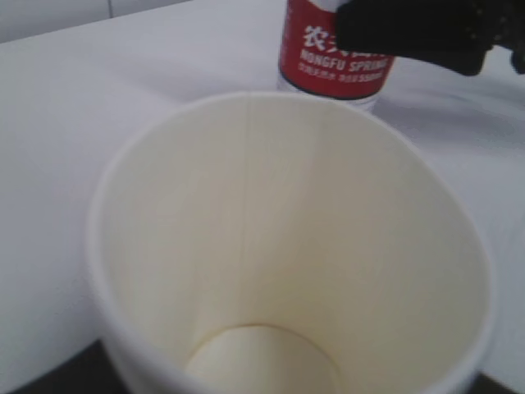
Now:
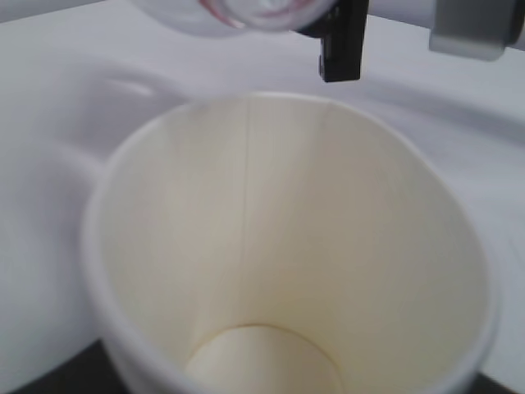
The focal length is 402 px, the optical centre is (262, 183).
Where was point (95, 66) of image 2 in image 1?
[218, 56]
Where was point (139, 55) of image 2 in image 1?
[253, 46]
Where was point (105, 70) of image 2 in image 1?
[227, 59]
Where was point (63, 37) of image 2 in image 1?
[183, 29]
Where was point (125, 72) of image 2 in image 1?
[245, 62]
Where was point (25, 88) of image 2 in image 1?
[167, 73]
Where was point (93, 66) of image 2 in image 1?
[216, 55]
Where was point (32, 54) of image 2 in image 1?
[162, 44]
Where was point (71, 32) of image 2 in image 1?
[189, 25]
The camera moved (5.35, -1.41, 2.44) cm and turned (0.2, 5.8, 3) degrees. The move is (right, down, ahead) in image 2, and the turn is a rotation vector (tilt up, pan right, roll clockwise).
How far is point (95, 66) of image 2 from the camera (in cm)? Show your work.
Same point in image 1: (218, 56)
Lens distortion: small
Without the rotation = (218, 56) rotated by (-0.2, -5.8, -3) degrees = (170, 59)
Shift in x = 170 - 95 = 75 px
Pixels from centre = 170 - 262 = -92 px
Depth = (focal length × move right - pixels from centre × move ahead) / shift = (402 × 5.35 - (-92) × 2.44) / 75 = (2150.7 - (-224.48)) / 75 = 2375.18 / 75 = 31.7 cm
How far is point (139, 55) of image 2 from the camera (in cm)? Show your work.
Same point in image 1: (253, 46)
Lens distortion: small
Without the rotation = (253, 46) rotated by (-0.2, -5.8, -3) degrees = (205, 48)
Shift in x = 205 - 139 = 66 px
Pixels from centre = 205 - 262 = -57 px
Depth = (focal length × move right - pixels from centre × move ahead) / shift = (402 × 5.35 - (-57) × 2.44) / 66 = (2150.7 - (-139.08)) / 66 = 2289.78 / 66 = 34.7 cm
